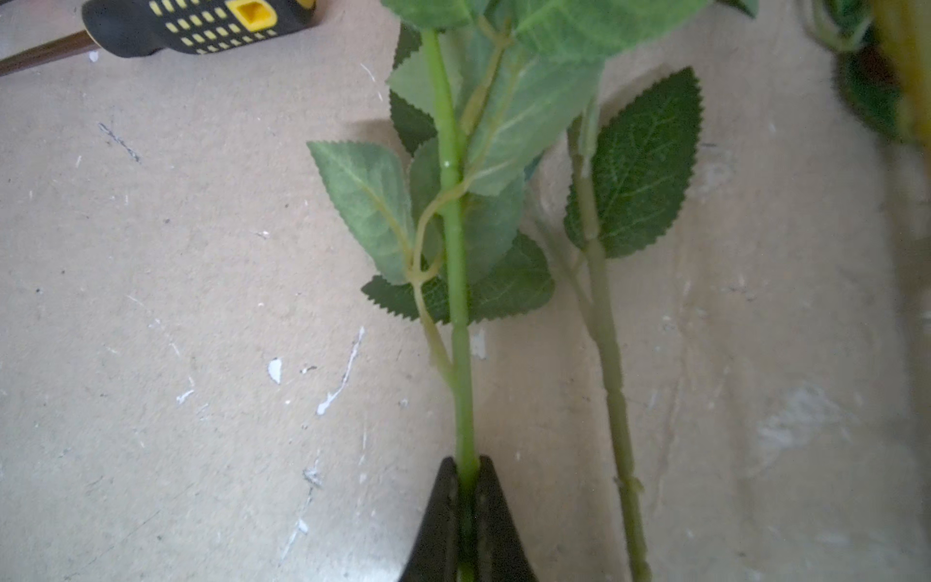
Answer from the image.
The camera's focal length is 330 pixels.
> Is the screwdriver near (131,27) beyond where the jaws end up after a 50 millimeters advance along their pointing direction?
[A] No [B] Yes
[B]
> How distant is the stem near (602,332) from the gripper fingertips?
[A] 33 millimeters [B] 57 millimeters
[B]
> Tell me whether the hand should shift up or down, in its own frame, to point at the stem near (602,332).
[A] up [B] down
[A]
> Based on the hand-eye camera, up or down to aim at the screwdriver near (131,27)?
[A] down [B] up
[B]
